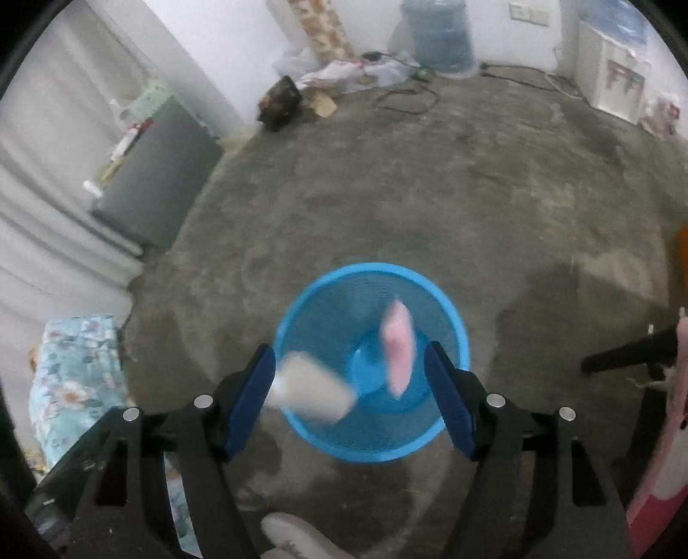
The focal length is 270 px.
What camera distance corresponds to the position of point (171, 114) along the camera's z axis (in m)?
0.783
